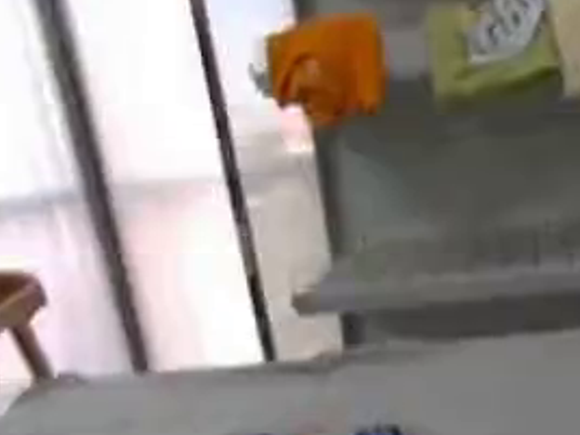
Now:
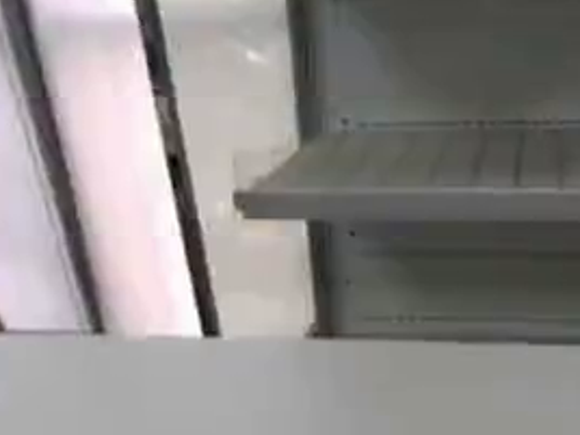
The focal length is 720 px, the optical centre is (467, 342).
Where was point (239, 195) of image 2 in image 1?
[295, 299]
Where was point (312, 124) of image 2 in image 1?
[340, 245]
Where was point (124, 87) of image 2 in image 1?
[181, 233]
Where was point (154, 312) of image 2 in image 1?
hidden
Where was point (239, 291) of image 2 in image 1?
hidden
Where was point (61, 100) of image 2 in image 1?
[129, 248]
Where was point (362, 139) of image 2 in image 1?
[381, 251]
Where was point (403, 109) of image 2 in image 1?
[410, 226]
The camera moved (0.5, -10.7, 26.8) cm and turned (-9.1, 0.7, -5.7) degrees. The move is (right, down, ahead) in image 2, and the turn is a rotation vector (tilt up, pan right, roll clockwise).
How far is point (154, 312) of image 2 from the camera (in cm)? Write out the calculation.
Match in image 1: hidden, so can't triangulate
Depth ≈ 173.6 cm
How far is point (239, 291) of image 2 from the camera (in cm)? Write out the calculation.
Match in image 1: hidden, so can't triangulate
Depth ≈ 109.9 cm
